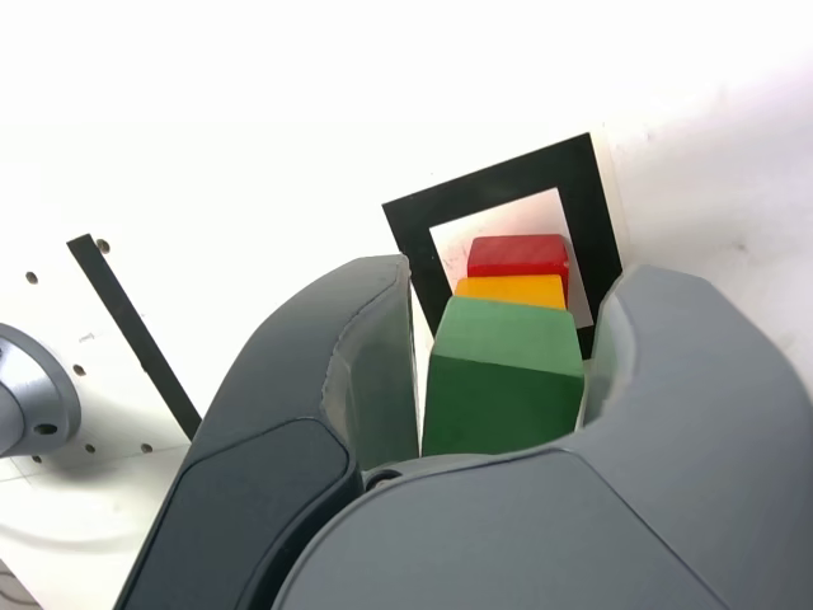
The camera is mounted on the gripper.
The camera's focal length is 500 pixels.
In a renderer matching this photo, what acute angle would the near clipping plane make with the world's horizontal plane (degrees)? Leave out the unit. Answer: 27
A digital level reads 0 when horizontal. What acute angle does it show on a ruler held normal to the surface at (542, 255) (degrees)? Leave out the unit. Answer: 2
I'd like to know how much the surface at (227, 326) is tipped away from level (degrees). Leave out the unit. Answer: 0
